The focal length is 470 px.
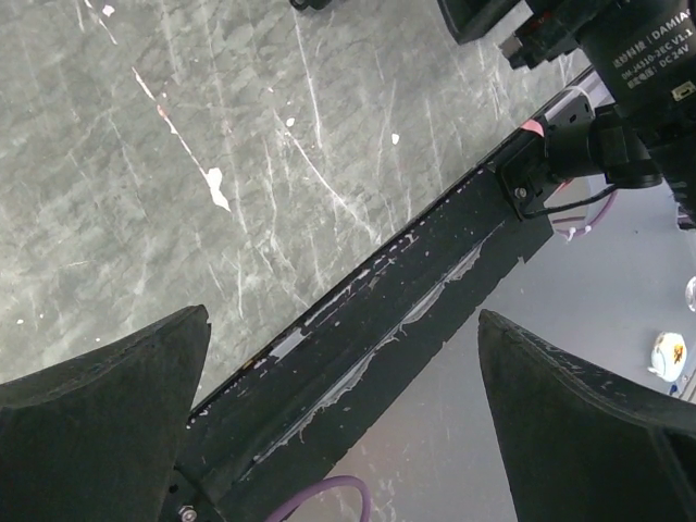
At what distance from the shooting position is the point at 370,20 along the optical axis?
16.67 inches

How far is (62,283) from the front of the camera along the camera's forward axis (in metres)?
0.30

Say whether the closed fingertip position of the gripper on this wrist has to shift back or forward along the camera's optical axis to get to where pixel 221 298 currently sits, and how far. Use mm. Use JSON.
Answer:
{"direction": "forward", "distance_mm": 206}

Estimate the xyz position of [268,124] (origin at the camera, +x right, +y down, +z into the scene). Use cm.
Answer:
(-6.3, -10.8, 37.3)

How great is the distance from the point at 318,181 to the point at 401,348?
17.2 cm

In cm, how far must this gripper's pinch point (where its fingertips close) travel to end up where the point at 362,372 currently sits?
27.8

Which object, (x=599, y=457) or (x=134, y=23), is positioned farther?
(x=134, y=23)

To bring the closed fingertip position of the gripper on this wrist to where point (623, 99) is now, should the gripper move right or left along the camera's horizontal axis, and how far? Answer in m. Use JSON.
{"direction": "right", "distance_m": 0.115}

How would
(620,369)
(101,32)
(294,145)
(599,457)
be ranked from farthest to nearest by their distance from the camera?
(620,369)
(294,145)
(101,32)
(599,457)

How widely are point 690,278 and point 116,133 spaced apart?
2.826 ft

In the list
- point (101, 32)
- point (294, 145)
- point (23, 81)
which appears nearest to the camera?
point (23, 81)

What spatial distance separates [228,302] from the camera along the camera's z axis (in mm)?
358

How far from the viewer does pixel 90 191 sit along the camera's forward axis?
30.9cm

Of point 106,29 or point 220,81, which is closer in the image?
point 106,29

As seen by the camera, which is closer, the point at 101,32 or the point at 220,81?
the point at 101,32

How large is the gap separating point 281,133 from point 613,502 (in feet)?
1.16

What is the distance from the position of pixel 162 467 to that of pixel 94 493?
0.101 feet

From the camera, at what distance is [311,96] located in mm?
393

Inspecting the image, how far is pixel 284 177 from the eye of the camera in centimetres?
38.0

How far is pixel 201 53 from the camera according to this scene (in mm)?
345

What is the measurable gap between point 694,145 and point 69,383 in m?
0.22

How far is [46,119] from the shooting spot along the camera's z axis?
296 mm

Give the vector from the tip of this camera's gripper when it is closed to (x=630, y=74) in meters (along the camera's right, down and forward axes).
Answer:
(0.113, -0.092, 0.031)

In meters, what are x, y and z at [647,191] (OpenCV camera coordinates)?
(0.449, -0.103, 0.686)

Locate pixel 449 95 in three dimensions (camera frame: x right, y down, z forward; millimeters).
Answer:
(104, -169, 475)

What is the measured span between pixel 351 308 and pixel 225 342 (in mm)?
114

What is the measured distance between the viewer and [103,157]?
313 mm
